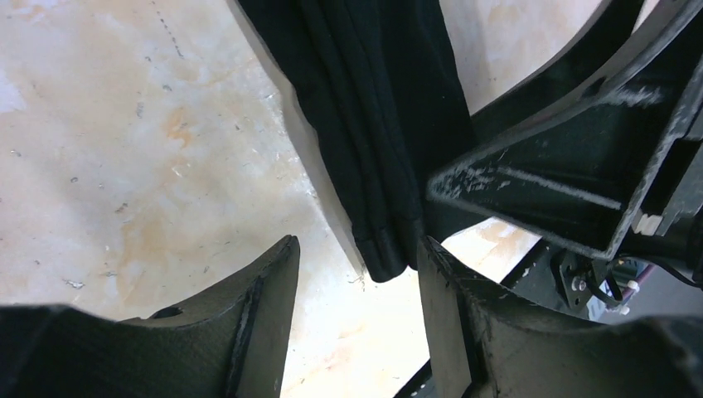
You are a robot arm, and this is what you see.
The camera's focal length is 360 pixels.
Of the point at [256, 143] and the point at [680, 248], the one in front from the camera's view is the point at [256, 143].
The point at [438, 94] has a depth from the camera of 188 millimeters.
The direct distance between the point at [256, 143] and the point at [526, 235] works out to 223 millimeters.
